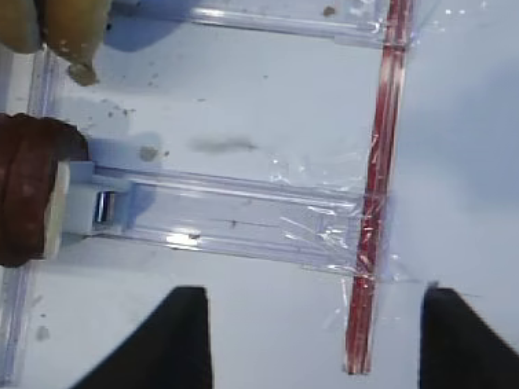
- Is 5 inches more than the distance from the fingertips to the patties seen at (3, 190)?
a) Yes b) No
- b)
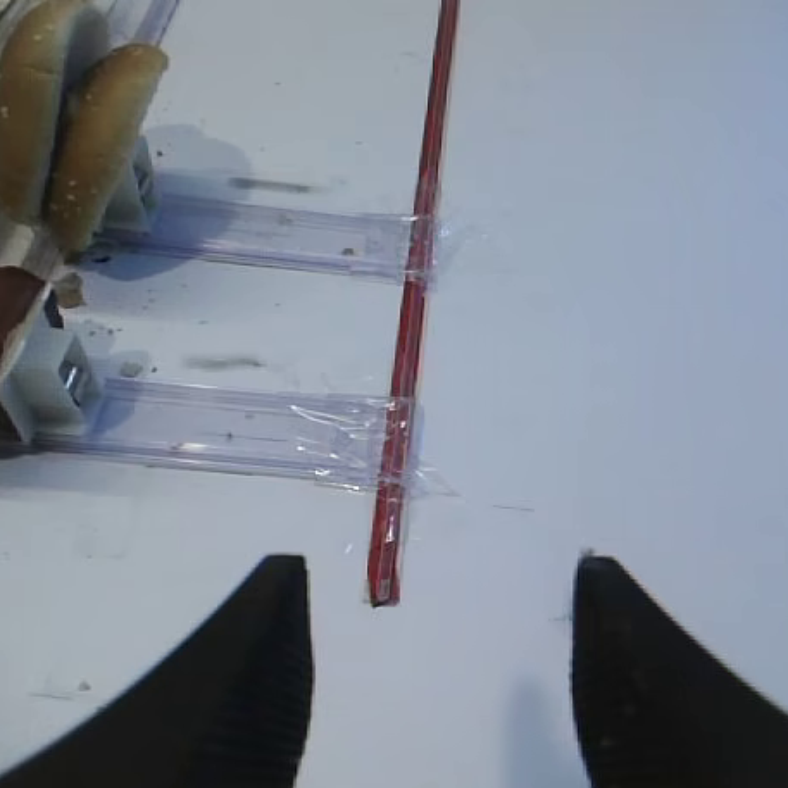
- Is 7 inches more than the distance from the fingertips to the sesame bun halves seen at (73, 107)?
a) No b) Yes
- a)
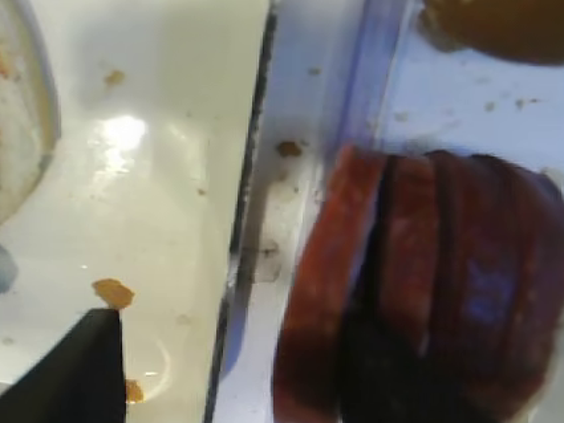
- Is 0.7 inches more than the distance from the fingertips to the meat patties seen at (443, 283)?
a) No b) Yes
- a)
